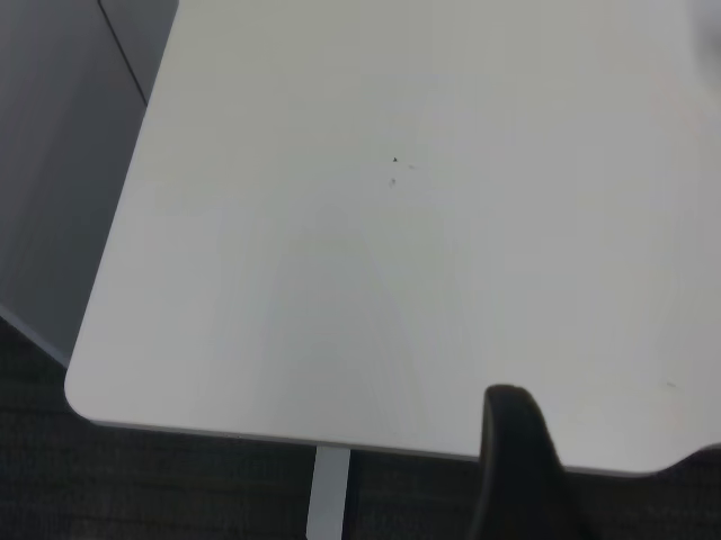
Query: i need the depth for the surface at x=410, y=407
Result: 0.470 m
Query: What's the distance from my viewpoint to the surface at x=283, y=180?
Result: 0.559 m
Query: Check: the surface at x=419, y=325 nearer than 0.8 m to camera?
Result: yes
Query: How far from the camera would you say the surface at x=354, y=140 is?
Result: 0.575 m
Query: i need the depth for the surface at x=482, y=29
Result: 0.625 m
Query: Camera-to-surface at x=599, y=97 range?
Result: 0.587 m
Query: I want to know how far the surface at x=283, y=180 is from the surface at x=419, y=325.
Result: 0.167 m
